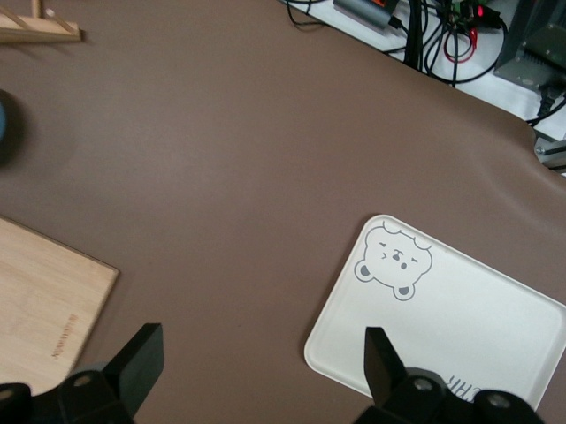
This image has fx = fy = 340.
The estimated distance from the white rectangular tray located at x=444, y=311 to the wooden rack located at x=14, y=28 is 768 mm.
